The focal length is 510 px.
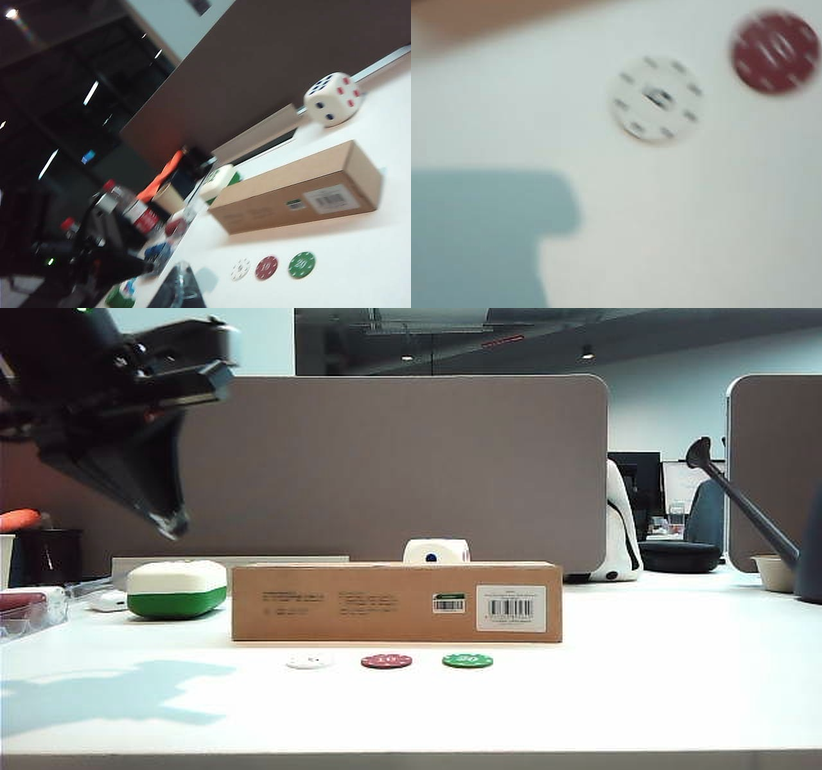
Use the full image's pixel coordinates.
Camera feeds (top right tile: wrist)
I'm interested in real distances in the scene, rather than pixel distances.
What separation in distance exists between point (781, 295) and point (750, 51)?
104mm

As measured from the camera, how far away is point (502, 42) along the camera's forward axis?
22.0 centimetres

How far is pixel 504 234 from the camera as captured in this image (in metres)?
0.204

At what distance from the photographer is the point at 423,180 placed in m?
0.206

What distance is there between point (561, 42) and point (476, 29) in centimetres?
3.7

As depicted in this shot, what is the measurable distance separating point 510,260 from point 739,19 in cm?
14.4

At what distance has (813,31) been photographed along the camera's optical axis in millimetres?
231

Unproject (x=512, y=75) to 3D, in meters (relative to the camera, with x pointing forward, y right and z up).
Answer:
(0.217, -0.045, 0.034)

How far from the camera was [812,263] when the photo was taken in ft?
0.695

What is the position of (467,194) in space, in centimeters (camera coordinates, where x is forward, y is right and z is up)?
(20.6, -6.1, -1.7)

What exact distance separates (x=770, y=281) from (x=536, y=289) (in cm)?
9.4

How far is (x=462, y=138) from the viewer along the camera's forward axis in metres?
0.211

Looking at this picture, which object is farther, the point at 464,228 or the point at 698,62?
the point at 698,62

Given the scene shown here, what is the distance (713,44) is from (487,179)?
0.376 ft

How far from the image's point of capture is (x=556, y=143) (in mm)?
213

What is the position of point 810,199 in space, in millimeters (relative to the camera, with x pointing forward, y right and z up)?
(217, 81, -19)

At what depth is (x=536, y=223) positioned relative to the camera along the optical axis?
8.11 inches

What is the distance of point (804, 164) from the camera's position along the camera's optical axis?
0.220m

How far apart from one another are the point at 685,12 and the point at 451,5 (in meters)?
0.103
